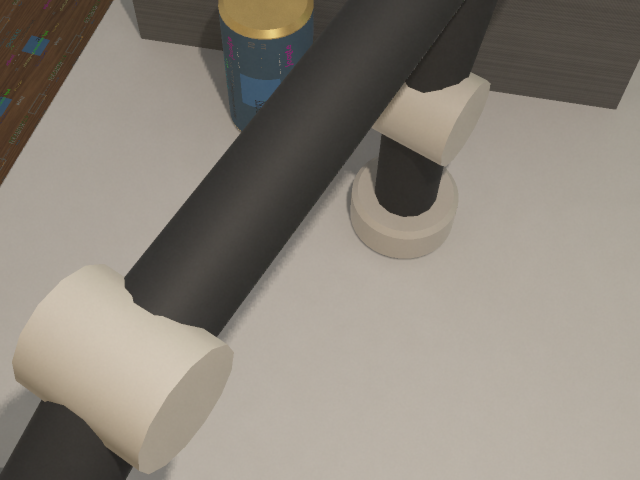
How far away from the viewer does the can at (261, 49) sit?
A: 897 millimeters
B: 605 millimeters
B: 605 millimeters
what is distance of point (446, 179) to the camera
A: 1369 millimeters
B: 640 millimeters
B: 640 millimeters
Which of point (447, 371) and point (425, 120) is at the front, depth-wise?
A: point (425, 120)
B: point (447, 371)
A: point (425, 120)
